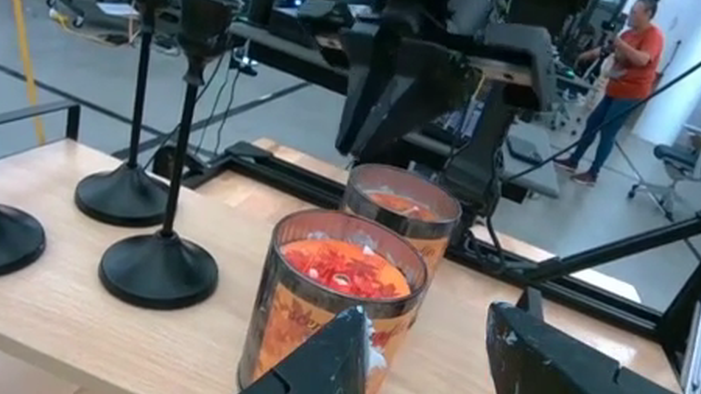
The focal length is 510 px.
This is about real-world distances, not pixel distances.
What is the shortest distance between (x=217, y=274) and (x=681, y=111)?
5.450 m

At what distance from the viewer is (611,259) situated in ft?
2.313

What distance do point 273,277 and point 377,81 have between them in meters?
0.156

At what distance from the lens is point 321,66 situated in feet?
3.645

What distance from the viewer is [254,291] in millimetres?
332

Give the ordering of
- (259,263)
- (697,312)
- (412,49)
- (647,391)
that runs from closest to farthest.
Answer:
(647,391), (412,49), (259,263), (697,312)

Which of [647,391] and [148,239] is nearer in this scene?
[647,391]

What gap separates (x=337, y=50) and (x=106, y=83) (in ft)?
10.894

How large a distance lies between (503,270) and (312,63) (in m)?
0.617

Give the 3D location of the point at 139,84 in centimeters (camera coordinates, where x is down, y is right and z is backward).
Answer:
(-7.3, -13.8, -34.2)

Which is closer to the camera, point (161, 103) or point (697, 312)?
point (697, 312)

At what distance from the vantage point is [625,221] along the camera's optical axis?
3709 millimetres

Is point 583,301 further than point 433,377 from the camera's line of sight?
Yes

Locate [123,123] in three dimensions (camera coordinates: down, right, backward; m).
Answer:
(-0.410, -1.282, -2.954)

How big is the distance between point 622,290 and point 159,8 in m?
0.832

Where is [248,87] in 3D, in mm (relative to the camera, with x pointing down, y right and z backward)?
(-786, -736, -3771)

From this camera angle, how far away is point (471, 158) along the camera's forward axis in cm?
70.8

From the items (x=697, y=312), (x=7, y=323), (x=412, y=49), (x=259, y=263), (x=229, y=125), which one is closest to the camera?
(x=7, y=323)

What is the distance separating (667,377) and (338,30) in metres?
0.646

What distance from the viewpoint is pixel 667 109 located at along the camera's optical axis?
15.429ft

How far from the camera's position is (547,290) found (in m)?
0.748

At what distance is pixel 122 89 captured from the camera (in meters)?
3.247

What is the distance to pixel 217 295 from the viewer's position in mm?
317
